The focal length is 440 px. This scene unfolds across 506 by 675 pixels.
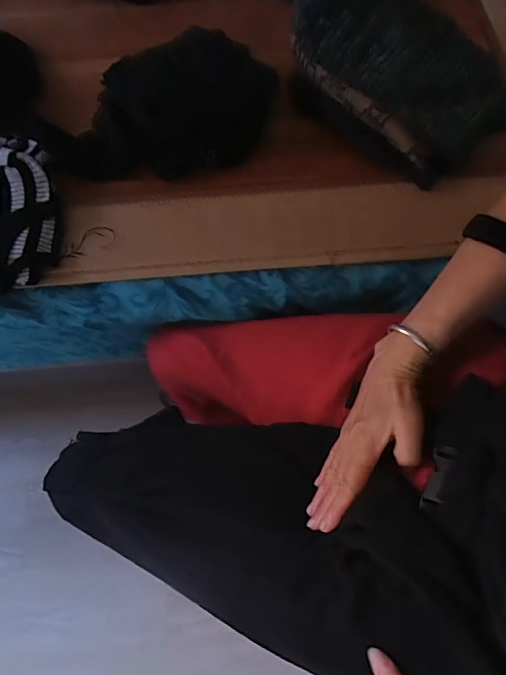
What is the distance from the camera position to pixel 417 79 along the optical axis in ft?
1.74

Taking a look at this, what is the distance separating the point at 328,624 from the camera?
1.253 feet

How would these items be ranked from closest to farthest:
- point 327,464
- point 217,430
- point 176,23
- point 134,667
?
point 327,464 → point 217,430 → point 176,23 → point 134,667

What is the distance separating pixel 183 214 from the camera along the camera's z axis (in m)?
0.57

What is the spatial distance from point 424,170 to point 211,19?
0.50m

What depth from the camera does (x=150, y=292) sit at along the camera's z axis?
0.55 metres

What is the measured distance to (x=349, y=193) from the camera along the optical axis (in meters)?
0.59

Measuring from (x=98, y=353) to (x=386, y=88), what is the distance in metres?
0.54

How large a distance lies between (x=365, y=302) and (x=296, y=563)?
321mm

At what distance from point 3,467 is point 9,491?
5.6 cm

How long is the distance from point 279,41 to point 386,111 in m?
0.30

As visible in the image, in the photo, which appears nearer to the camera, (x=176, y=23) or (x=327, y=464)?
(x=327, y=464)

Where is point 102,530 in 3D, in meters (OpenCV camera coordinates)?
(-0.165, 0.212, 0.488)

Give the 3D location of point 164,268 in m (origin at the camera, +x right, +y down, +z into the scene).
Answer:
(-0.111, -0.087, 0.555)

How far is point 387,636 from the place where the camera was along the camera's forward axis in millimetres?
354

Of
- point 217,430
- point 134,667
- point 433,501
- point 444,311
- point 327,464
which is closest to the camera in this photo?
point 433,501

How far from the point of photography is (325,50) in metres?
0.55

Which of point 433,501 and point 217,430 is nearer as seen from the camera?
point 433,501

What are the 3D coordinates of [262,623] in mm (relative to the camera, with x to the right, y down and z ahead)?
(8, 265, 410)

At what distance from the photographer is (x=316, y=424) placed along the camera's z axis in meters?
0.49

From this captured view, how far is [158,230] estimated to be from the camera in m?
0.56

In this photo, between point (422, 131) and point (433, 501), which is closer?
point (433, 501)

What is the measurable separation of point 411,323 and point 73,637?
94.3cm
